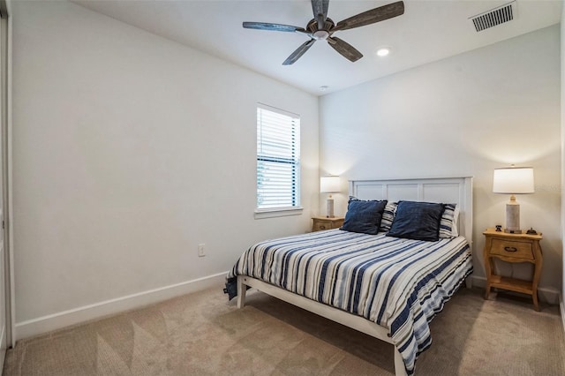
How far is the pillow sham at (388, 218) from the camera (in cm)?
326.6
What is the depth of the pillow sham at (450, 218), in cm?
295.5
